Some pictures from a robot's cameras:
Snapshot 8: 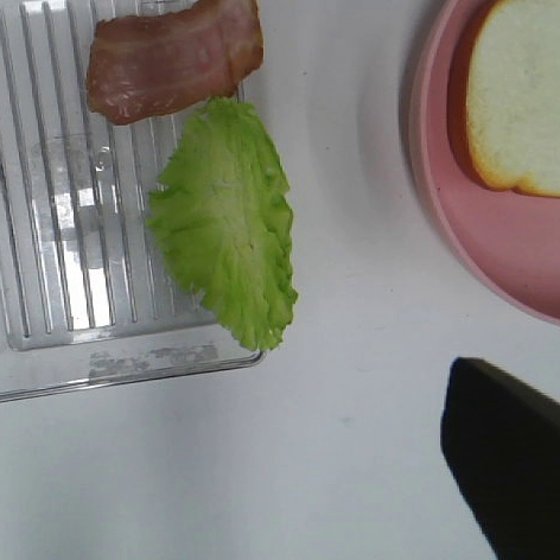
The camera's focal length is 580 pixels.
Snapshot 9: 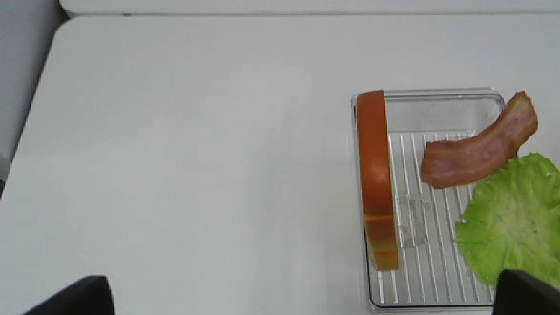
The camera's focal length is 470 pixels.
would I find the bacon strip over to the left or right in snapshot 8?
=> left
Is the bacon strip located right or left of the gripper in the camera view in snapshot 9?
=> right
